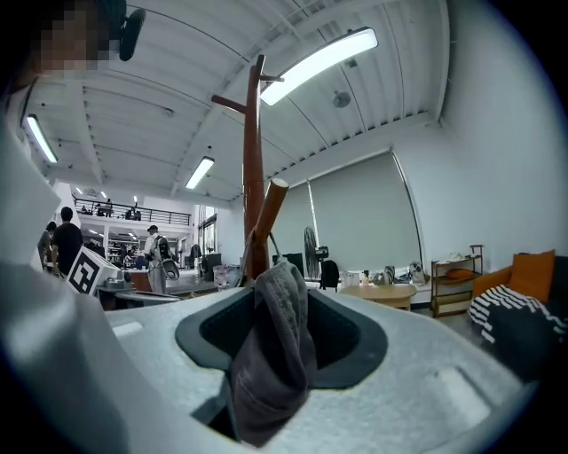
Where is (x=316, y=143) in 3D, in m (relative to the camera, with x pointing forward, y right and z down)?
(2.191, 0.617, -1.499)

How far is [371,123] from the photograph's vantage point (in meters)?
1.668

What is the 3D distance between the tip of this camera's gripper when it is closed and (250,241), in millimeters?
67

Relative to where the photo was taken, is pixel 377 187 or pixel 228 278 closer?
pixel 377 187

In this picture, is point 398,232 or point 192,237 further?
point 192,237

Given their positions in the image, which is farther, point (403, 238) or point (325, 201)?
point (325, 201)

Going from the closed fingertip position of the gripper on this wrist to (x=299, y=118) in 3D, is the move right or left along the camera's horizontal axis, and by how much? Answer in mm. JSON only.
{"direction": "right", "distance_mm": 253}

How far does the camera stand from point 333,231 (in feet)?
8.005

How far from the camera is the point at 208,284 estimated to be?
354.2cm

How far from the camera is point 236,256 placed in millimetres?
4070

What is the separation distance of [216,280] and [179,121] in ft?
12.165

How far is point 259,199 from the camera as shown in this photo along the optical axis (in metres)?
0.187

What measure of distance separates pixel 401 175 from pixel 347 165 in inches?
38.67

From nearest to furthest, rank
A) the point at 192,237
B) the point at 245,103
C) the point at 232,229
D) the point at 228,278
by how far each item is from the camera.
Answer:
the point at 245,103 < the point at 228,278 < the point at 232,229 < the point at 192,237

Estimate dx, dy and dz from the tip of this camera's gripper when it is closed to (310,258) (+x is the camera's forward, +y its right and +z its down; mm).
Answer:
(1525, 352, 367)

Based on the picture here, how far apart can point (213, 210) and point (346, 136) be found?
5772 millimetres

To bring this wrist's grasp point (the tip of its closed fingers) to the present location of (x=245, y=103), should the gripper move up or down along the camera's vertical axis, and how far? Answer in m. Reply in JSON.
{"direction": "up", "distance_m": 1.588}

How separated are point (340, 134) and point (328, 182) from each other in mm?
936

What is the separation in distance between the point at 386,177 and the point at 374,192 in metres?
0.345

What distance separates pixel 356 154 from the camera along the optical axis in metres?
2.059

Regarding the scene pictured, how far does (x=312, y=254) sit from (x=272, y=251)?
1.796 meters

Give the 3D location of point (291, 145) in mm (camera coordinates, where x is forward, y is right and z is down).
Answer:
(2221, 161, -1439)

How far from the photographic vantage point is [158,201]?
5.516 meters

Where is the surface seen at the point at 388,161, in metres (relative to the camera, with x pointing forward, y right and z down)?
(1.853, 1.841, -1.105)

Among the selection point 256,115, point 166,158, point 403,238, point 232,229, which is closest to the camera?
point 256,115

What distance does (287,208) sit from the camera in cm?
318.2

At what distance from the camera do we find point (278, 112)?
151.1 cm
